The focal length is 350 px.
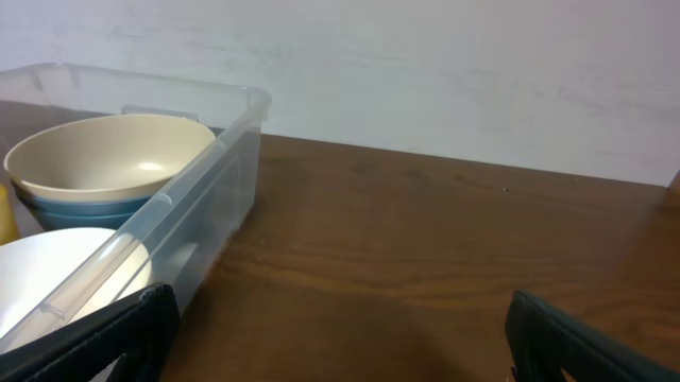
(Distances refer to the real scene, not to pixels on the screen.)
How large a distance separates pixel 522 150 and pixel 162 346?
64.0cm

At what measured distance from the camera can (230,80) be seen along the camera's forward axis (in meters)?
0.596

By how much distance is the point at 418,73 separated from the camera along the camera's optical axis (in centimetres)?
55.7

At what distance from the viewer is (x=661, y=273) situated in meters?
0.394

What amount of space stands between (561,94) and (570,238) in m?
0.250

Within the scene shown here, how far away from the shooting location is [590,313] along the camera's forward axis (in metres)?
0.329

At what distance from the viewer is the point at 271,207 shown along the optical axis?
16.87 inches

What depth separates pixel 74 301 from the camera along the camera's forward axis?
0.128 metres

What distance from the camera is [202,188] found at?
23.7cm

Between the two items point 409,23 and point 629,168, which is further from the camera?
point 629,168

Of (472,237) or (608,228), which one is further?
(608,228)

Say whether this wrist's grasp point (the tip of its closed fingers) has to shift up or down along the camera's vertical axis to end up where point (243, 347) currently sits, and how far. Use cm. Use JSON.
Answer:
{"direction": "down", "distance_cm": 8.7}

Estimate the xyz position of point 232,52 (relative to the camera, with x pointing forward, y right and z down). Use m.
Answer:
(0.573, -0.175, -0.229)

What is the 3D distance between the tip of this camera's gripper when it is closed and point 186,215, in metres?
0.165

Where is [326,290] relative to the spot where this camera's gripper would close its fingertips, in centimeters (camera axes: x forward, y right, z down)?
(22.7, -0.9, 5.9)

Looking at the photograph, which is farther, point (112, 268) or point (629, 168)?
point (629, 168)

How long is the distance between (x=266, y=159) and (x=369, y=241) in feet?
0.774

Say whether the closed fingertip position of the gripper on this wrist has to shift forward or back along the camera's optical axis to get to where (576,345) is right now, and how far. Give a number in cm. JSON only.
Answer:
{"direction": "back", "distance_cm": 2.7}

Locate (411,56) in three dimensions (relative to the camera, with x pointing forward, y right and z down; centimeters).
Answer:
(54.5, 11.9, -21.1)

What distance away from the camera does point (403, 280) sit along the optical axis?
341 millimetres

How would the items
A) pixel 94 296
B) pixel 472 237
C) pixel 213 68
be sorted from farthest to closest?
pixel 213 68 → pixel 472 237 → pixel 94 296

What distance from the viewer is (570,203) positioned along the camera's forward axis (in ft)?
1.692

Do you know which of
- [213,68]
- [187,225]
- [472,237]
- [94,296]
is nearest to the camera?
[94,296]

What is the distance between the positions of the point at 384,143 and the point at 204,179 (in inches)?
17.04

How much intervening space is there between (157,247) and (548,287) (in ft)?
1.201

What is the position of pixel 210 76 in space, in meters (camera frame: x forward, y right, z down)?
(0.598, -0.219, -0.196)

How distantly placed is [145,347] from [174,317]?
1.3 cm
